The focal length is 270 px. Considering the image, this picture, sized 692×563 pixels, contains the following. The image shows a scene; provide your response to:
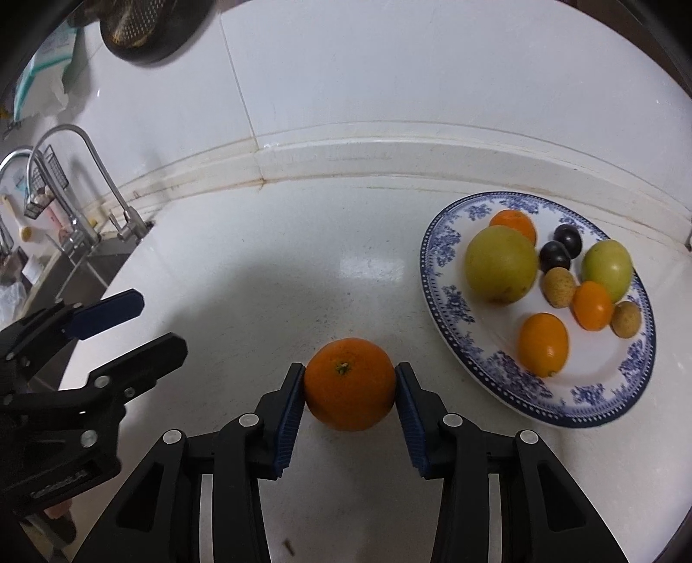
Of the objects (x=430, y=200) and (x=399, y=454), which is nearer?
(x=399, y=454)

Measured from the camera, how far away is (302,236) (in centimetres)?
22.8

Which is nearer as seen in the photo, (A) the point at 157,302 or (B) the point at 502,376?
(B) the point at 502,376

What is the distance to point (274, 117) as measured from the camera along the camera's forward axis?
9.81 inches

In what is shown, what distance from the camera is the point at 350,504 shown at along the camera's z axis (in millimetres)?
101

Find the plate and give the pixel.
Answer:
(450, 299)

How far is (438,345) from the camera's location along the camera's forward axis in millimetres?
149

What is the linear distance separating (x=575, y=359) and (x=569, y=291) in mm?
44

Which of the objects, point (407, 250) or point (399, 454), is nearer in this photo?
point (399, 454)

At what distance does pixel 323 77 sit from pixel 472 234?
0.217 meters

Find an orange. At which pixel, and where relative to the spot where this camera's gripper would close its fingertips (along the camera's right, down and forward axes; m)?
(349,383), offset (-0.002, -0.006, -0.037)

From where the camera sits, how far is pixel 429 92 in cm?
19.8

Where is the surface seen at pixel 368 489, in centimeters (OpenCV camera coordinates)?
(0.9, 9.4, 10.6)

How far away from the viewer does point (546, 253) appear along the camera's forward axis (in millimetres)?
155

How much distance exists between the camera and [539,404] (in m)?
0.104

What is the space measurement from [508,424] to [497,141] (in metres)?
0.266

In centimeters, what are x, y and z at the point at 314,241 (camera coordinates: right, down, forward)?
(-3.1, -4.7, 22.1)

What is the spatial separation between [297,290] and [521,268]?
148 mm

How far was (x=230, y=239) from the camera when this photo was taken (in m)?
0.245
